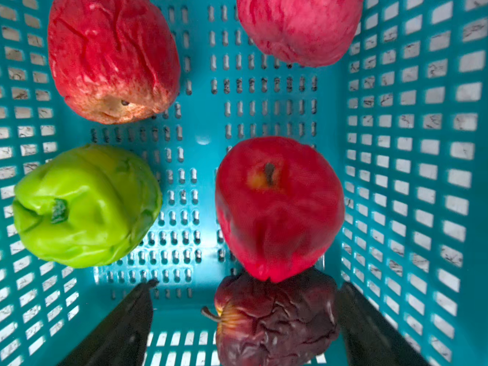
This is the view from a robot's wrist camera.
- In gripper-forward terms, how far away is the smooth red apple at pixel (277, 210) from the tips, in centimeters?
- 3.2 centimeters more.
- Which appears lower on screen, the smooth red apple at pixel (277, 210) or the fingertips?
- In the photo, the fingertips appear lower than the smooth red apple at pixel (277, 210).
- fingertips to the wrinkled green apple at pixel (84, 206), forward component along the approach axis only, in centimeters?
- Looks like 4.3 centimeters.
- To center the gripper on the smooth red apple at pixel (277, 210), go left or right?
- For the smooth red apple at pixel (277, 210), it's right.
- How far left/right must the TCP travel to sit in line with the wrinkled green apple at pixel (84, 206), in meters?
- It comes to 0.085 meters to the left.
